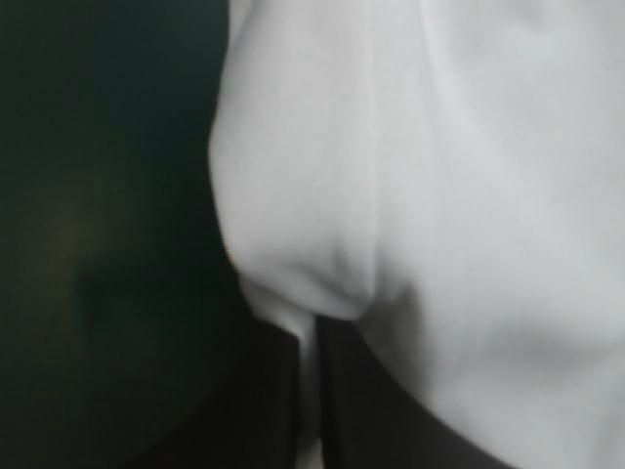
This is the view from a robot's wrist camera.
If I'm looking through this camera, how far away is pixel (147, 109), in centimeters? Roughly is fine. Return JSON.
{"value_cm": 10}

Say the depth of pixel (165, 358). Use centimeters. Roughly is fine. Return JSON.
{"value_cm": 11}

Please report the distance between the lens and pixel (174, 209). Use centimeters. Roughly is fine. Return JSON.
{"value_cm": 11}

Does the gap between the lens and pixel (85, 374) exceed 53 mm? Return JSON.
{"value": true}

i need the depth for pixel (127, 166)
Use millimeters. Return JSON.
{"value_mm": 102}

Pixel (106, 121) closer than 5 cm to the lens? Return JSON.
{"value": false}

